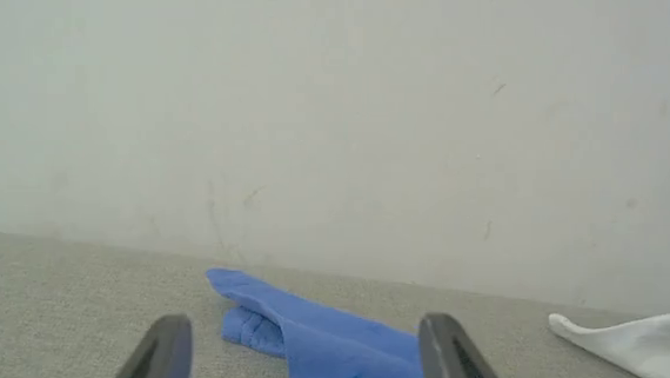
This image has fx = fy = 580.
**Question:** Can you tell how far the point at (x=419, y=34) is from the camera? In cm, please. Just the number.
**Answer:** 49.3

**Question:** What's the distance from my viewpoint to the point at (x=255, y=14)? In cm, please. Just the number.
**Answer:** 48.8

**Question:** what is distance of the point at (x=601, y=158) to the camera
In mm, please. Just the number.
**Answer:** 535

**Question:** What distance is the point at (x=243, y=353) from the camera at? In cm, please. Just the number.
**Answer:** 30.0

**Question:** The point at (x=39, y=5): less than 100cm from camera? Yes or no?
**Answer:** yes

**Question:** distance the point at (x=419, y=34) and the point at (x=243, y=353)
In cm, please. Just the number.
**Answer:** 31.0

